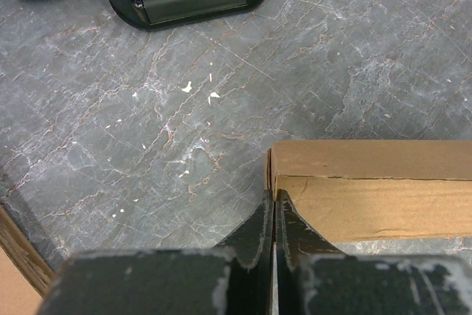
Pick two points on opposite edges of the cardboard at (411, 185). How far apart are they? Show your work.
True size ≈ 5.6 cm
Endpoints: (411, 141), (411, 237)
Size in pixels = 237 - 141 = 96 px
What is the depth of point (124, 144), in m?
0.246
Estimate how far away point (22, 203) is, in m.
0.232
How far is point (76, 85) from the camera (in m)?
0.251
